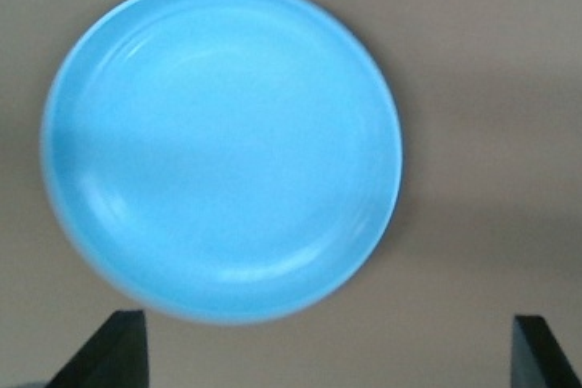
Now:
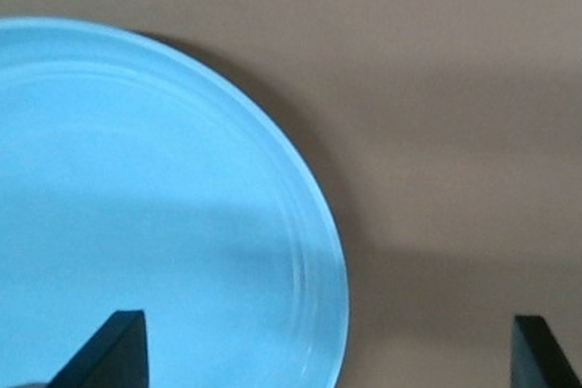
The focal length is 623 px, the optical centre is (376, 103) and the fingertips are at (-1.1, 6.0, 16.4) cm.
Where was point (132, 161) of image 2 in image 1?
[264, 75]
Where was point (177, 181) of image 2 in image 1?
[293, 92]
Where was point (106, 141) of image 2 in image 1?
[248, 61]
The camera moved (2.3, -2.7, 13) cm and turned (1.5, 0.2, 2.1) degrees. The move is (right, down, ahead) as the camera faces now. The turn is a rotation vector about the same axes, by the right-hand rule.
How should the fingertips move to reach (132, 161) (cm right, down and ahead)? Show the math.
In image 1: (264, 75)
Lens distortion: small
Corrected for the turn = (264, 75) rotated by (-1.5, -0.2, -2.1) degrees = (261, 95)
Parallax in x = 261 - 132 = 129 px
Pixels from centre = 261 - 376 = -115 px
Depth = (focal length * move right - pixels from centre * move ahead) / parallax = (623 * 2.3 - (-115) * 13) / 129 = (1432.9 - (-1495)) / 129 = 2927.9 / 129 = 22.7 cm
Right of the camera = (x - centre x) * depth / focal length = (132 - 376) * 22.7 / 623 = -8.9 cm
Down from the camera = (y - centre y) * depth / focal length = (161 - 103) * 22.7 / 623 = 2.1 cm
Offset = (right, down, depth) - fingertips = (-8.9, 2.1, 22.7) - (-1.1, 6.0, 16.4) = (-7.8, -3.9, 6.3) cm
Is that point where the fingertips would close? no
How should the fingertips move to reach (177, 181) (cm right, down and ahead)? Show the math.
In image 1: (293, 92)
Lens distortion: small
Corrected for the turn = (293, 92) rotated by (-1.5, -0.2, -2.1) degrees = (291, 111)
Parallax in x = 291 - 177 = 114 px
Pixels from centre = 291 - 376 = -85 px
Depth = (focal length * move right - pixels from centre * move ahead) / parallax = (623 * 2.3 - (-85) * 13) / 114 = (1432.9 - (-1105)) / 114 = 2537.9 / 114 = 22.3 cm
Right of the camera = (x - centre x) * depth / focal length = (177 - 376) * 22.3 / 623 = -7.1 cm
Down from the camera = (y - centre y) * depth / focal length = (181 - 103) * 22.3 / 623 = 2.8 cm
Offset = (right, down, depth) - fingertips = (-7.1, 2.8, 22.3) - (-1.1, 6.0, 16.4) = (-6.0, -3.2, 5.9) cm
Is that point where the fingertips would close? no
